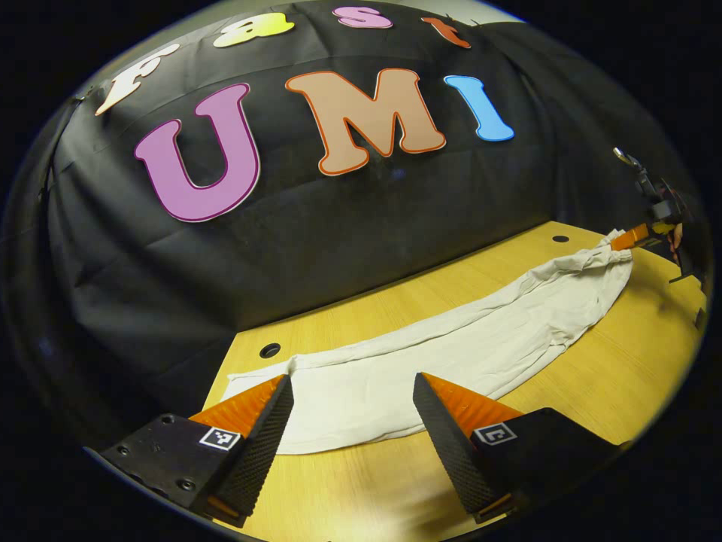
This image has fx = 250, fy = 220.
1. Is it pixel (453, 395) or pixel (266, 251) that's closer to the camera? Reply in plain English.
In this photo, of pixel (453, 395) and pixel (266, 251), the one closer to the camera is pixel (453, 395).
2. Pixel (211, 315) — depth (cm)? Reply in plain English.
The camera is separated from pixel (211, 315) by 52.0 centimetres.
3. Camera-to-pixel (411, 135) range (cm)? Reply in plain English.
The estimated depth of pixel (411, 135) from the camera is 47.1 centimetres.
4. In this picture, how far from the camera is pixel (306, 161) (cm)? Reply in plain English.
The camera depth at pixel (306, 161) is 43.7 centimetres.
5. Estimate the camera's range to pixel (344, 442). Answer in cm. Reply in plain English.
In camera coordinates, pixel (344, 442) has a depth of 21.8 centimetres.
